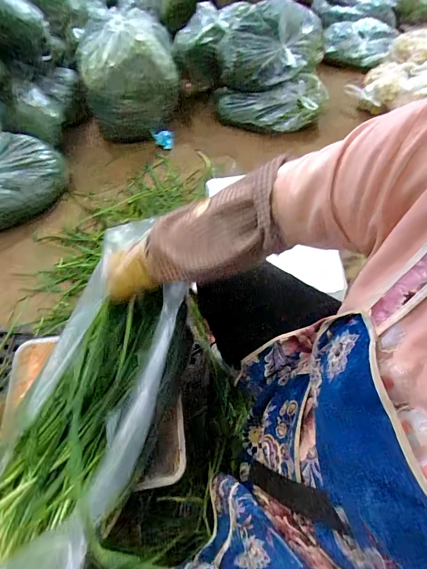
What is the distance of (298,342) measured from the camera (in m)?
0.49

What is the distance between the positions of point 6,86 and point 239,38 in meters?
0.84

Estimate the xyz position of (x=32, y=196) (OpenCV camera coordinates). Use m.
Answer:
(-0.589, -0.288, 1.078)

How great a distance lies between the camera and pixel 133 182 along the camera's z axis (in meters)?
1.21

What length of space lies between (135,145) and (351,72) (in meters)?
0.94

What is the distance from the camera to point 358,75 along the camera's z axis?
138.3 centimetres

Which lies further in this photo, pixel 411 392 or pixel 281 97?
pixel 281 97

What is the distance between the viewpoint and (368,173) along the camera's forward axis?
0.27 metres

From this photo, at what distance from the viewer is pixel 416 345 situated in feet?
0.81

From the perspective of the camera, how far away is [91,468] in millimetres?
456

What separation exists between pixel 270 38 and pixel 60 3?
3.096ft

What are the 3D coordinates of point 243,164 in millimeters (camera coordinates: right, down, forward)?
(119, -470, 1296)

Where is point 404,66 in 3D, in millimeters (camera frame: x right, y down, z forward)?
(787, -897, 1358)

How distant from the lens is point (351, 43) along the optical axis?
4.885 feet

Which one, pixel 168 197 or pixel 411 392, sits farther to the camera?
pixel 168 197

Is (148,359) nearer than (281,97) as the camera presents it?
Yes

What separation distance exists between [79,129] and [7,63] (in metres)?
0.30

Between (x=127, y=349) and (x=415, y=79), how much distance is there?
58.14 inches

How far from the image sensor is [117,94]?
4.045 ft

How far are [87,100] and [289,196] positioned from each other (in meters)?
1.23

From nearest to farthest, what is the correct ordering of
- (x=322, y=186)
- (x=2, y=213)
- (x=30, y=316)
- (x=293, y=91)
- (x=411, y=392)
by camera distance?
(x=411, y=392) < (x=322, y=186) < (x=30, y=316) < (x=2, y=213) < (x=293, y=91)

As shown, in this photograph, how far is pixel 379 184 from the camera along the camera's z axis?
0.27 metres

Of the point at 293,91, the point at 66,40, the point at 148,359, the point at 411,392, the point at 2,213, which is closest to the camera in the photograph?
the point at 411,392
